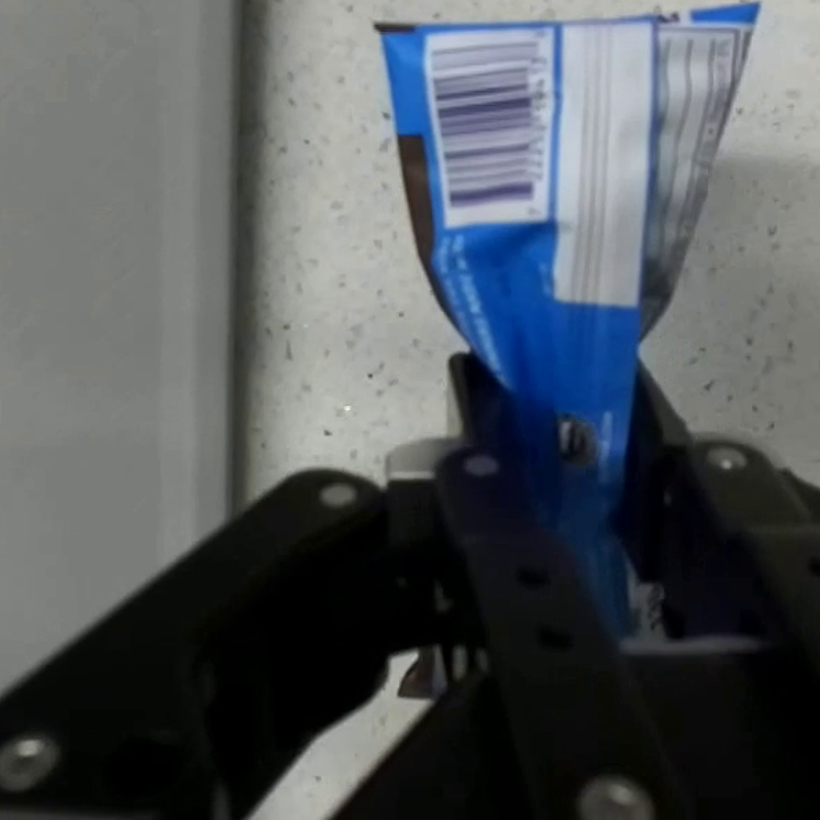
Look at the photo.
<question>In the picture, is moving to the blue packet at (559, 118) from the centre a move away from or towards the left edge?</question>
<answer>away from</answer>
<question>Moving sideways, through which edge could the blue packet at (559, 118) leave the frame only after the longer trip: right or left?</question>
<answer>left</answer>
